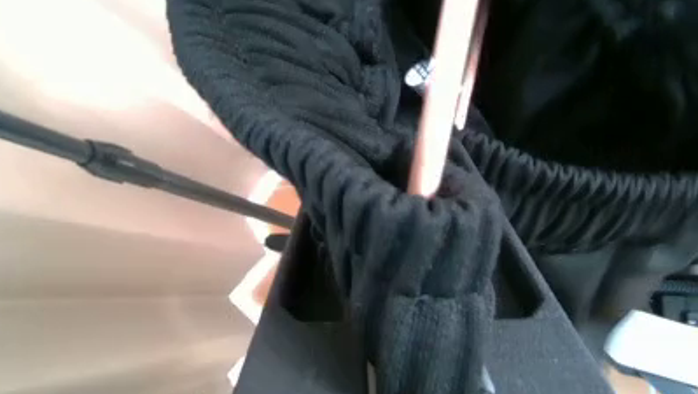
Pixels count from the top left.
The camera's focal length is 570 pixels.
(1) Give me the range from the camera to point (x=184, y=284).
A) 1.073 meters B) 0.488 meters
Solution: A
(2) Check whether the distance from the camera to point (x=181, y=321) is below 0.5 meters.
A) Yes B) No
Solution: B
(3) how much further back is point (x=207, y=377) compared to point (x=128, y=379)
A) 0.194 meters B) 0.366 meters
Solution: A
